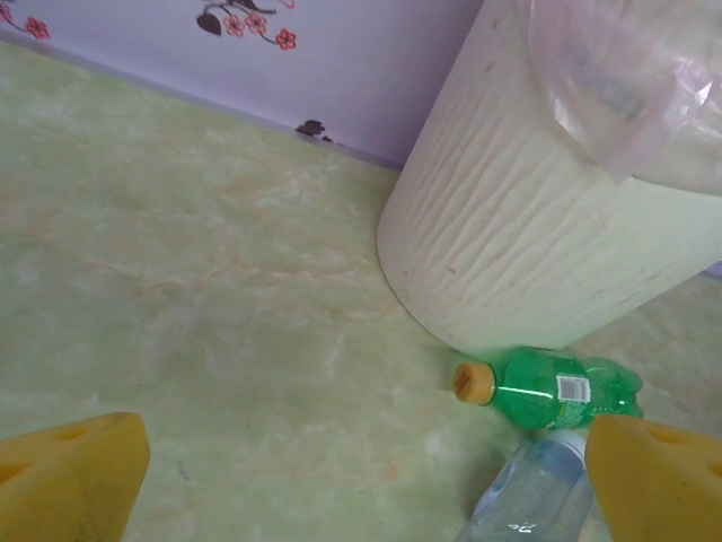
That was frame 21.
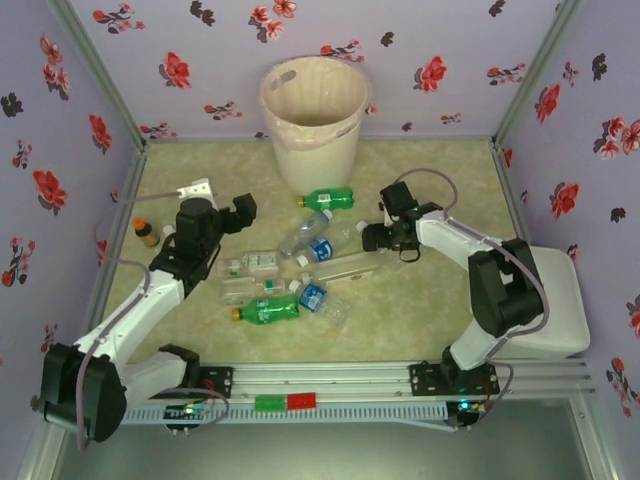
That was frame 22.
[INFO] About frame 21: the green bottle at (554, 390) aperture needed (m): 0.057
